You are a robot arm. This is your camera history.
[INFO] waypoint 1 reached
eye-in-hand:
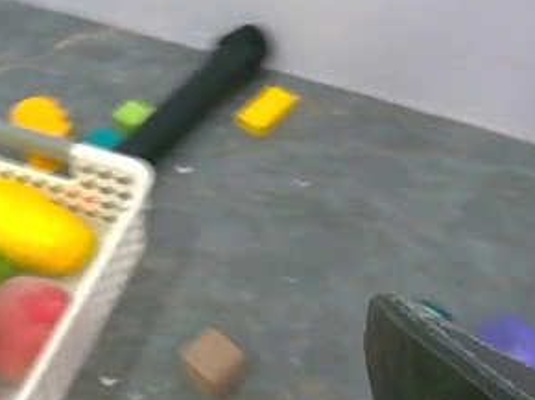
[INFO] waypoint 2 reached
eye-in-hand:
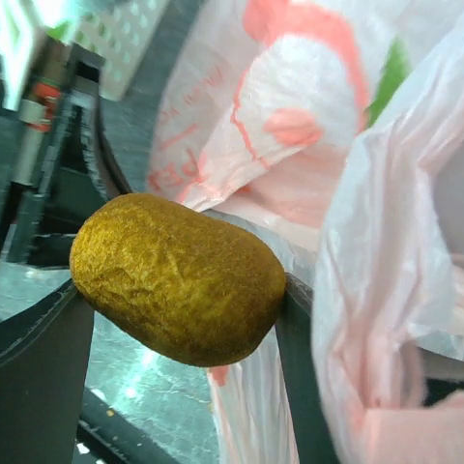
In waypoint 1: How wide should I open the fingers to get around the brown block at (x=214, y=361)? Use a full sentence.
Side to side, the width of the brown block at (x=214, y=361) is about 4.2 cm.
